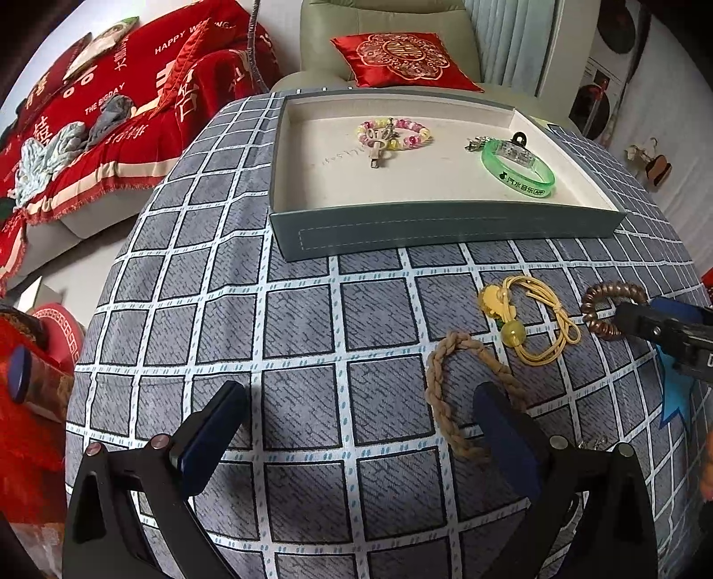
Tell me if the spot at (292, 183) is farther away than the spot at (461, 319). yes
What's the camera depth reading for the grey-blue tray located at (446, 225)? approx. 14 cm
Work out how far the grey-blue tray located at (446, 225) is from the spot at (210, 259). approx. 14 cm
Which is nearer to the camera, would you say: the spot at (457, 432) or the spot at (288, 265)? the spot at (457, 432)
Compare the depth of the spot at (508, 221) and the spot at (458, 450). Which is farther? the spot at (508, 221)
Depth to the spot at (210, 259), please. approx. 15 cm
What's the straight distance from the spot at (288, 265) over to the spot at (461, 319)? approx. 10 cm
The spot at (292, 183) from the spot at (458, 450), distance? approx. 19 cm
